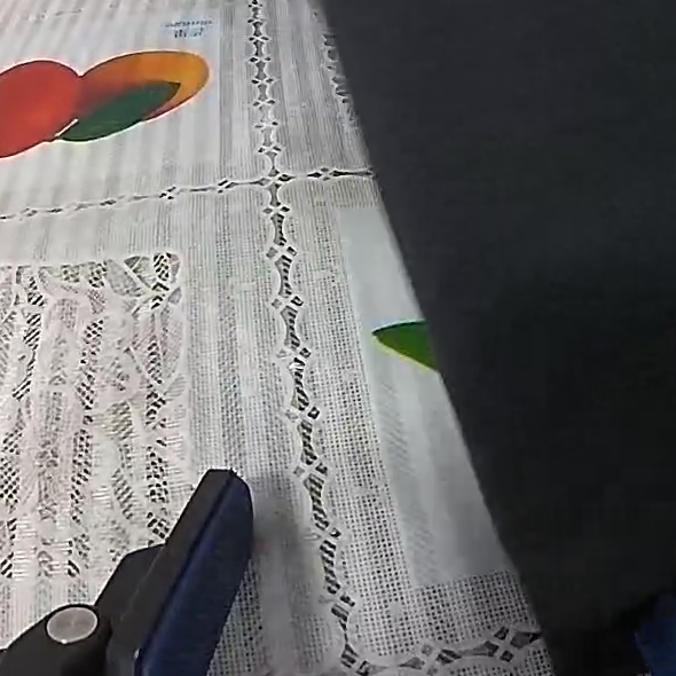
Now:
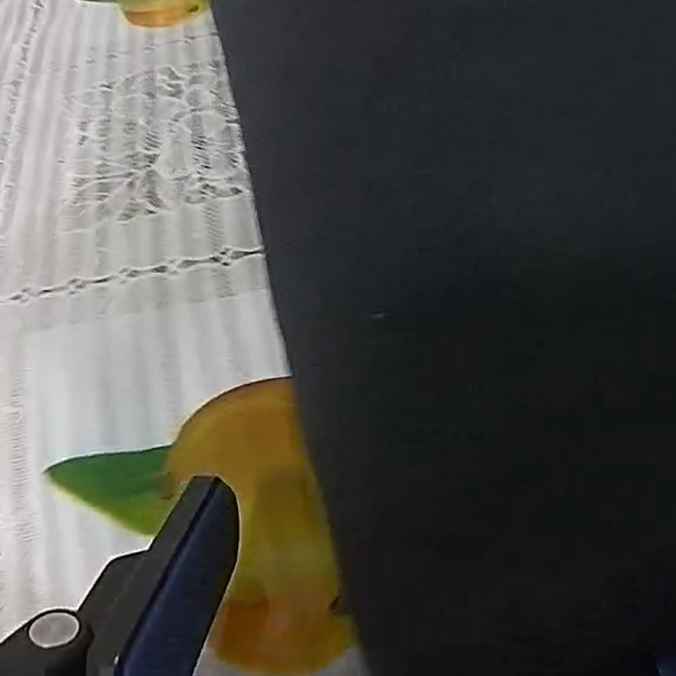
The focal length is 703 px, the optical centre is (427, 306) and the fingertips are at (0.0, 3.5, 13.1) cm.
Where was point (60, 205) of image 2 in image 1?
[338, 104]
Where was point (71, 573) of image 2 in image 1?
[411, 430]
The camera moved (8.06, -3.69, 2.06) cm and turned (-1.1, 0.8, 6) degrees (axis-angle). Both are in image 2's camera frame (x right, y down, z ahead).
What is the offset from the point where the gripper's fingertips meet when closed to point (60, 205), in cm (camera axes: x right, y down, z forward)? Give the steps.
Match in image 1: (338, 104)
Lens distortion: too large to triangulate
Depth by eye ≈ 21.0 cm
Right of the camera ≈ -12.3 cm
Down from the camera ≈ -3.4 cm
From the fingertips = (right, down, depth) - fingertips = (-12.3, -3.4, 21.0) - (0.0, 3.5, 13.1) = (-12.3, -6.9, 7.9) cm
Would closing now pinch that exact spot? no
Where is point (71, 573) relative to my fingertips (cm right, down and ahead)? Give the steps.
Match in image 1: (411, 430)
Lens distortion: too large to triangulate
Depth by eye ≈ 14.0 cm
Right of the camera ≈ -8.3 cm
Down from the camera ≈ 6.2 cm
From the fingertips = (right, down, depth) - fingertips = (-8.3, 6.2, 14.0) - (0.0, 3.5, 13.1) = (-8.3, 2.7, 0.9) cm
Would closing now pinch that exact spot? no
